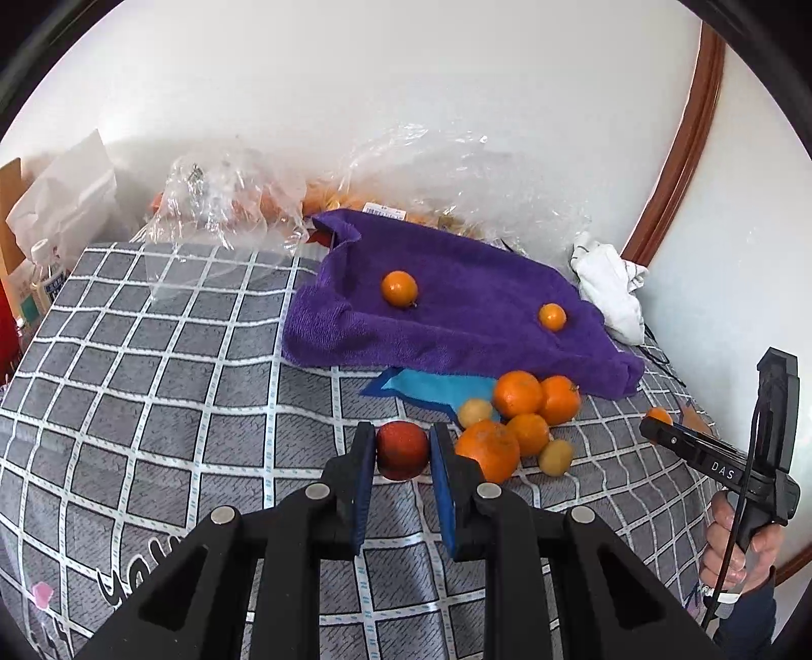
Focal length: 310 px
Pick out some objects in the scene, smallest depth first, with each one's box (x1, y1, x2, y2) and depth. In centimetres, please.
orange fruit: [455, 420, 520, 483]; 17.1 cm
small yellow fruit: [538, 440, 574, 477]; 19.1 cm
orange fruit: [506, 413, 550, 457]; 19.5 cm
small yellow fruit: [457, 399, 493, 428]; 20.3 cm
orange fruit: [492, 371, 544, 419]; 21.9 cm
orange fruit: [537, 375, 581, 426]; 22.3 cm
blue cloth: [362, 368, 496, 425]; 23.0 cm
clear plastic bag: [135, 150, 308, 296]; 26.4 cm
orange fruit: [381, 271, 418, 308]; 26.5 cm
purple towel: [283, 210, 644, 399]; 32.6 cm
orange fruit: [538, 303, 567, 332]; 32.8 cm
white cloth: [570, 232, 648, 345]; 41.5 cm
clear plastic bag: [302, 124, 590, 277]; 42.2 cm

